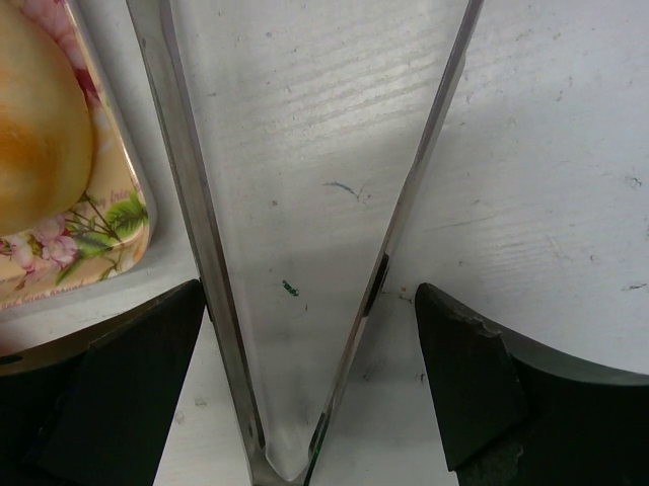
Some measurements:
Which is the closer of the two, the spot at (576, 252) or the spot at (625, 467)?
The spot at (625, 467)

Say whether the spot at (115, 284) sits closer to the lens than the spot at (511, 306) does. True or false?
False

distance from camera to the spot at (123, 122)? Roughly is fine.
15 cm

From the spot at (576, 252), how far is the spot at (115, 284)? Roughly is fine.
18 cm

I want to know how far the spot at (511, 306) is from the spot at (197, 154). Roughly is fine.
13 cm

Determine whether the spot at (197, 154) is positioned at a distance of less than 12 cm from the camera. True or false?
False

